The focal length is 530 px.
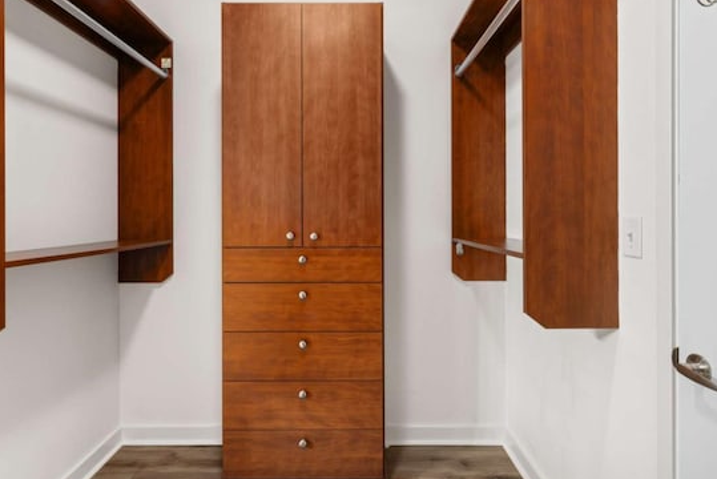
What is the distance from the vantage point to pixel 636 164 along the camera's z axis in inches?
54.8

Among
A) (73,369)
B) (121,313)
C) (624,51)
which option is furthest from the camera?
(121,313)

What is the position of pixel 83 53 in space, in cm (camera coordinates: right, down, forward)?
(-115, -77, 214)

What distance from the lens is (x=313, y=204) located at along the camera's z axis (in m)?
2.15

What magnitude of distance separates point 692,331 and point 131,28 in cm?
231

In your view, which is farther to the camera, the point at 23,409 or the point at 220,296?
the point at 220,296

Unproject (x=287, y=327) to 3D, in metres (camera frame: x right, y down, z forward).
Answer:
(-0.29, 0.36, 2.17)

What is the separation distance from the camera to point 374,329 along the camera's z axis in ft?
7.17

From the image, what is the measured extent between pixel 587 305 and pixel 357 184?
1007mm

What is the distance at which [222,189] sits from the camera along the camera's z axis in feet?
6.97

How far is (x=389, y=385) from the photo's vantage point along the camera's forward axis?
2632mm

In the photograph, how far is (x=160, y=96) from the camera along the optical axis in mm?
2457

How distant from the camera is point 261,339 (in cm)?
217

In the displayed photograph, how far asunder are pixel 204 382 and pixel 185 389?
0.10 m

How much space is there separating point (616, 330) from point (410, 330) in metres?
1.22

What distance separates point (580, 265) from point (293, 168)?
1.16 metres

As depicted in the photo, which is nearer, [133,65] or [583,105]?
[583,105]

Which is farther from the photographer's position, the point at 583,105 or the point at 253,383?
the point at 253,383

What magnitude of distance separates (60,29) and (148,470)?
73.9 inches

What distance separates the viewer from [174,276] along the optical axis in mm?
2580

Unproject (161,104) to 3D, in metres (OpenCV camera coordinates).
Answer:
(-0.94, -0.64, 2.46)

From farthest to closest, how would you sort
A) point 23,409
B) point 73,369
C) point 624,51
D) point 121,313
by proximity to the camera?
point 121,313
point 73,369
point 23,409
point 624,51

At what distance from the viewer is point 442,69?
258cm
